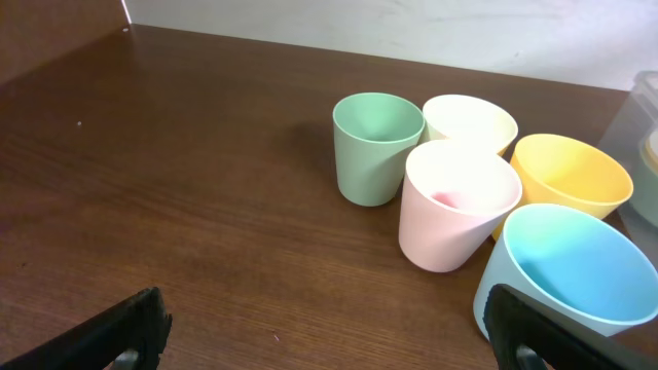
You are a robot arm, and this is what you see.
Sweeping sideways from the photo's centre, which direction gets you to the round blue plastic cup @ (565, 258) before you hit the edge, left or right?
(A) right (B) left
A
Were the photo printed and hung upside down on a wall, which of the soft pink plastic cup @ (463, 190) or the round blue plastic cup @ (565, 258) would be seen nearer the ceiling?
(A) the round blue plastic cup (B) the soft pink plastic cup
A
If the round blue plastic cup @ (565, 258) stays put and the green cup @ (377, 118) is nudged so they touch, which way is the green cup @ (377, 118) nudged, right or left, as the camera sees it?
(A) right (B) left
A
